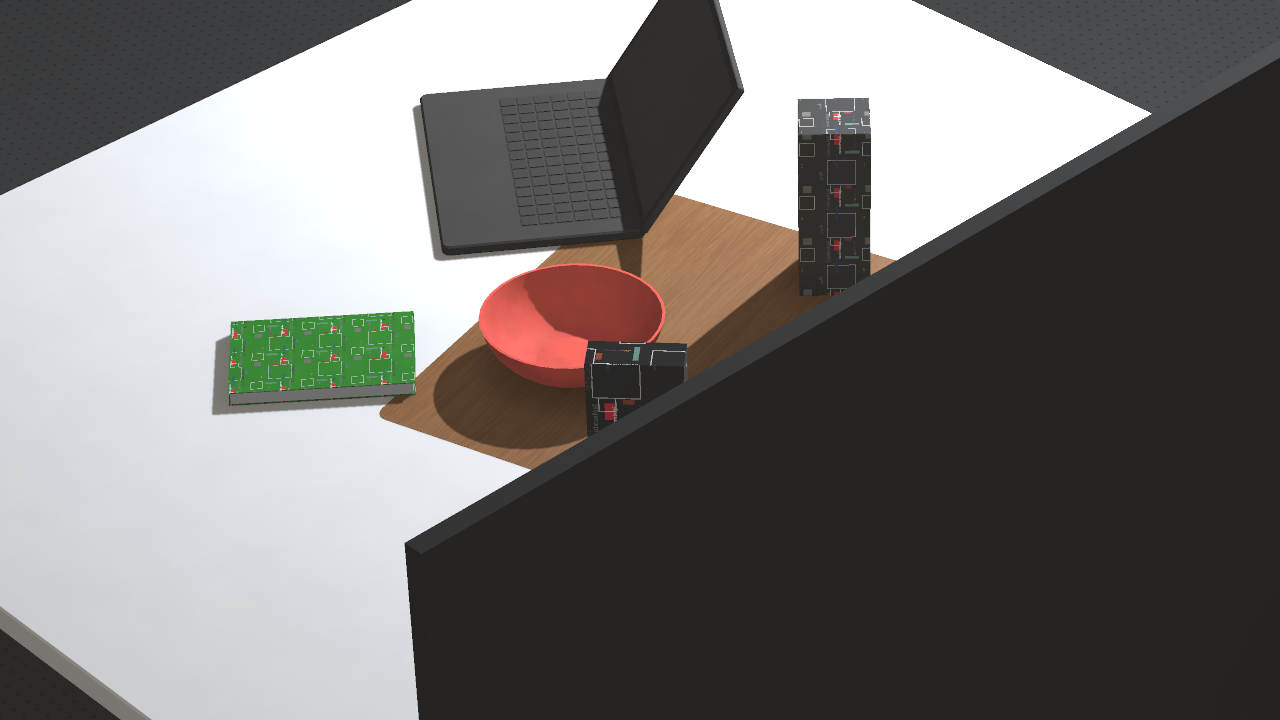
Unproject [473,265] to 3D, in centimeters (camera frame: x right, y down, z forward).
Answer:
(-17.5, -9.9, 406.3)

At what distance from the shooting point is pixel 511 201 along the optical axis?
13.584 feet

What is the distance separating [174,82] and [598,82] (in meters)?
1.610

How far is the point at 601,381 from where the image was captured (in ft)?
11.846

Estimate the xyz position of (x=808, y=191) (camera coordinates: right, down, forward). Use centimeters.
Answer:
(17.1, -17.1, 392.3)

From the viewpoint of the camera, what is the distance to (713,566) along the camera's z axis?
3236 millimetres

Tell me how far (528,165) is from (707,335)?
36.9 centimetres

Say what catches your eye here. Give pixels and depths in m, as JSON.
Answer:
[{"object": "laptop", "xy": [582, 140], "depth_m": 4.236}, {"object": "bowl", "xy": [565, 316], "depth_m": 3.956}]

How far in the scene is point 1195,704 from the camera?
391.9cm

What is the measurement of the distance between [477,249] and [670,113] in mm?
259

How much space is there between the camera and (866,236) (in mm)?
3953

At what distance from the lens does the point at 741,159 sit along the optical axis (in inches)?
166.12

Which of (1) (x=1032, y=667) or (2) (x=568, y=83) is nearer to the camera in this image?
(1) (x=1032, y=667)

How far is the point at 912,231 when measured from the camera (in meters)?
4.092

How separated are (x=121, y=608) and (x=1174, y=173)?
105.2 centimetres

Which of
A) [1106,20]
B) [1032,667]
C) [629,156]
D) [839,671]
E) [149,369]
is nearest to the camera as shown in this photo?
[839,671]

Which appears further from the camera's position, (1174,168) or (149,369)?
(149,369)

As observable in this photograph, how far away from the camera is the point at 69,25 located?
595.8 cm
